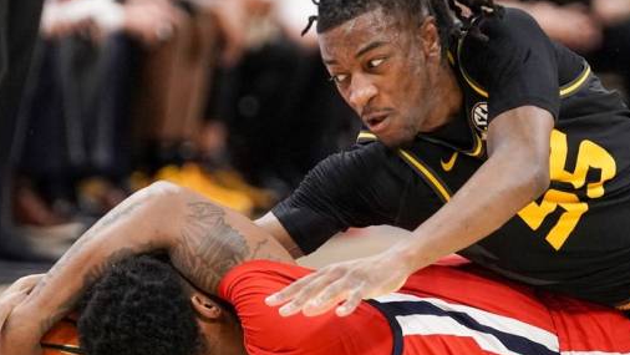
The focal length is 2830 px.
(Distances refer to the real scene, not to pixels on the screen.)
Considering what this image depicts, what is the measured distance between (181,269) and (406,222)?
869 millimetres

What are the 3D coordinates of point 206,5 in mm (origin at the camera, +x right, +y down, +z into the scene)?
(-585, -923, 15222)

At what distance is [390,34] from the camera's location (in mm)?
5951

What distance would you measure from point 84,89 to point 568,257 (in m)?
8.25

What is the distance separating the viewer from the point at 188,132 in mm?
15193

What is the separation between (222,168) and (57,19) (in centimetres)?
239

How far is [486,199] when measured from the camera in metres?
5.52

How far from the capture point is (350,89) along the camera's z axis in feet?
19.6

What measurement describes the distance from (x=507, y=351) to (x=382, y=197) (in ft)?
2.39

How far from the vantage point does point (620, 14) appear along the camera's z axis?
1772 centimetres

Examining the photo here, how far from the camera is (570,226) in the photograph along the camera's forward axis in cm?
613

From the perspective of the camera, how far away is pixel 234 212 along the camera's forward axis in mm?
6083

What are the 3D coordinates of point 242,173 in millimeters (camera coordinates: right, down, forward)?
(-431, -22, 16770)

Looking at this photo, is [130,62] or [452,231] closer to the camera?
[452,231]

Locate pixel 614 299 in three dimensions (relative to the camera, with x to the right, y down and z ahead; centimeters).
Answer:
(66, 27, 624)

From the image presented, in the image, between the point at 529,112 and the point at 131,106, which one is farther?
the point at 131,106

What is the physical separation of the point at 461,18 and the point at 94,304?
3.99 feet

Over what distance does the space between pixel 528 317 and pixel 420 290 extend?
25 cm

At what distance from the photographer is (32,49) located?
8.67m

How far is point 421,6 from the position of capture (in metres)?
6.13

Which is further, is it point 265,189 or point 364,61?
point 265,189
